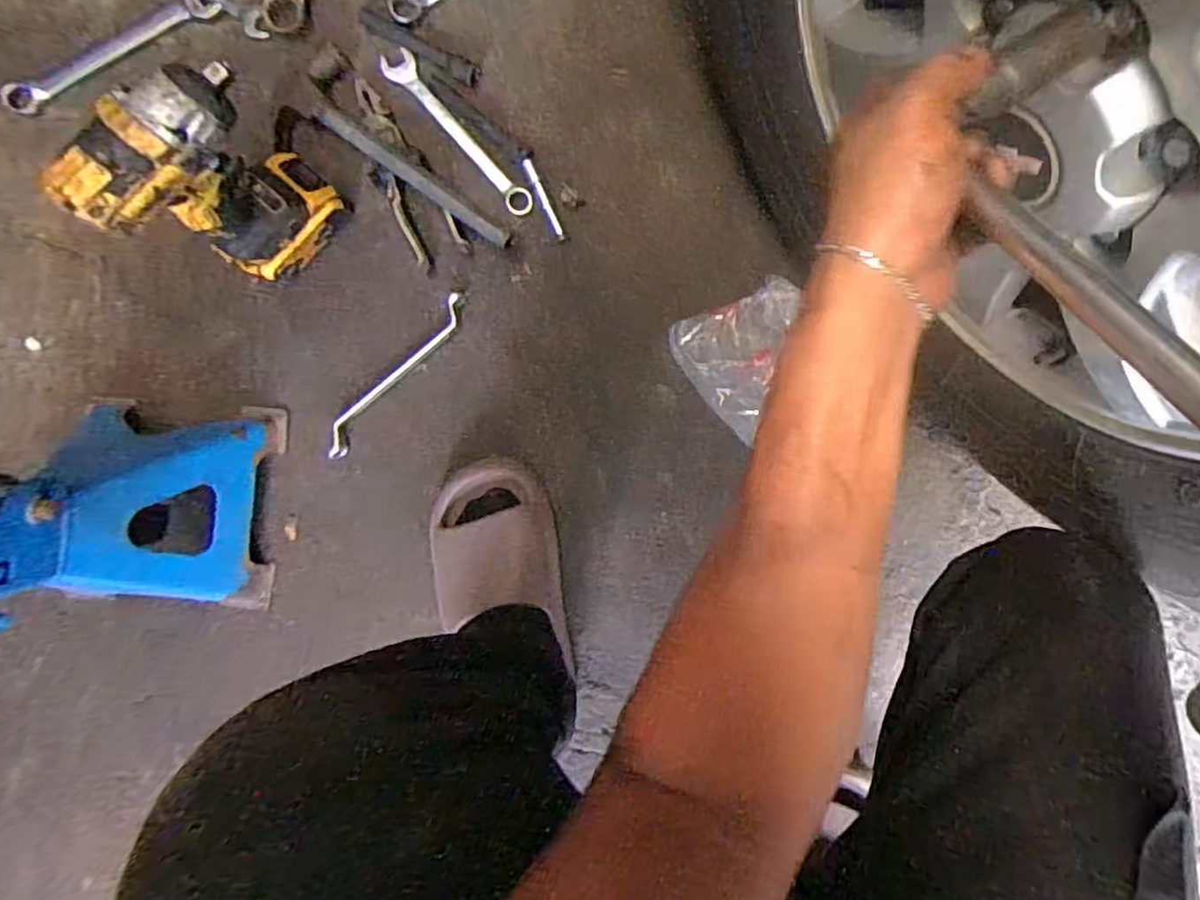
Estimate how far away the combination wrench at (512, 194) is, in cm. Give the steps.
Opposite edges: (384, 52), (532, 212)
Real size across the line of sight ≈ 23.0 cm
Apparent size = sqrt((532 - 384)^2 + (212 - 52)^2) = 218 px
Focal length ≈ 650 px
Depth = focal length * real size / apparent size = 650 * 23.0 / 218 = 68.6 cm
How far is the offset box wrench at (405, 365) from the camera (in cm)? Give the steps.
Opposite edges: (466, 297), (327, 452)
Real size across the line of sight ≈ 21.4 cm
Apparent size = sqrt((466 - 327)^2 + (452 - 297)^2) = 208 px
Depth = focal length * real size / apparent size = 650 * 21.4 / 208 = 66.9 cm
